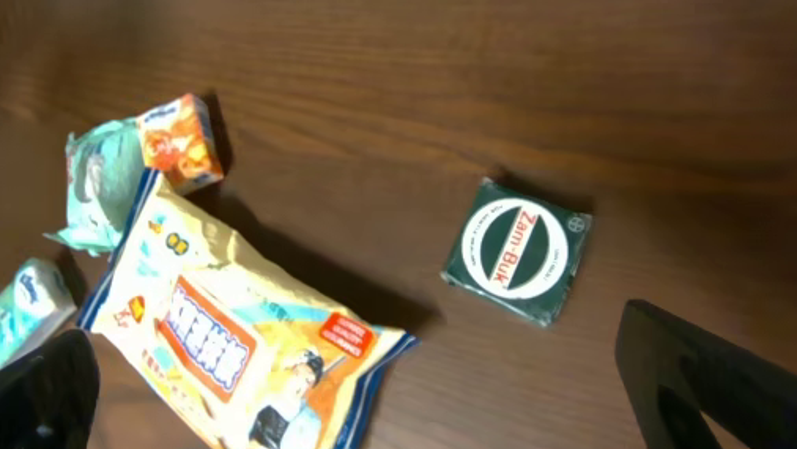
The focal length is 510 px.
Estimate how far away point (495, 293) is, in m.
0.276
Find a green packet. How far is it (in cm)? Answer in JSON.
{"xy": [515, 252], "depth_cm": 27.9}
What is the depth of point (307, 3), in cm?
42.3
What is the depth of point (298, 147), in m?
0.379
